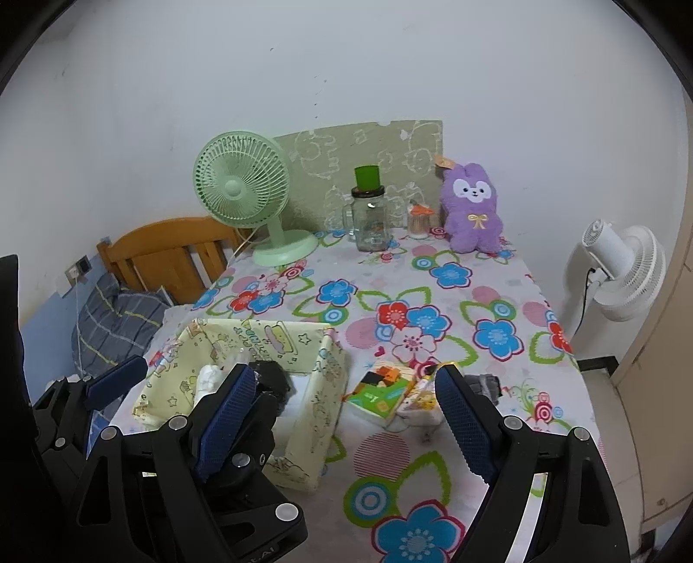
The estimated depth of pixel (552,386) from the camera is 25 cm.
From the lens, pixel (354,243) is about 64 cm away.
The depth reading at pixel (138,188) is 72 cm.
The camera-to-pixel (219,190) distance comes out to 46 cm.
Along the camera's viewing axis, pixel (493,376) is 25 cm out.
